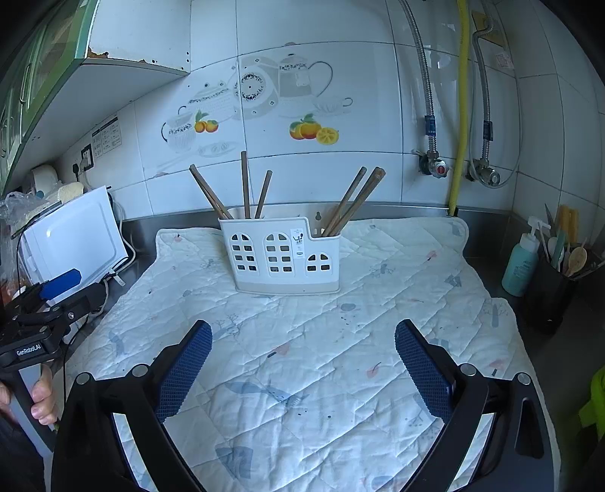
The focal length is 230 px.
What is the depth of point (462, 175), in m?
0.400
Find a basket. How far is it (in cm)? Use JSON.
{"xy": [276, 253], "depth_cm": 36.8}
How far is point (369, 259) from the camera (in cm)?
48.2
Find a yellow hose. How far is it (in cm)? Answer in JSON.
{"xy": [456, 188], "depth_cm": 40.8}
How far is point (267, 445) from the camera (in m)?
0.180
